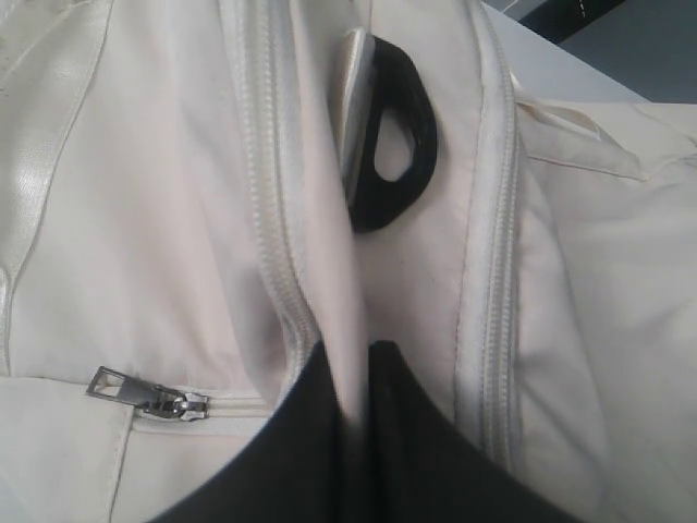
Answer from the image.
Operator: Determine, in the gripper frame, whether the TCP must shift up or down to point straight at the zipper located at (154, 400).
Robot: down
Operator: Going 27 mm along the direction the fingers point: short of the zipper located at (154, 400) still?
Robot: Yep.
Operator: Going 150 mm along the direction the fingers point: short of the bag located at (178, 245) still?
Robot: Nope.
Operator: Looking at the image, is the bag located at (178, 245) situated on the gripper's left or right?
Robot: left
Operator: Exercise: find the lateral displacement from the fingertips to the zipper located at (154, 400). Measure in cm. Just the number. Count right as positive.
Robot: -7.1
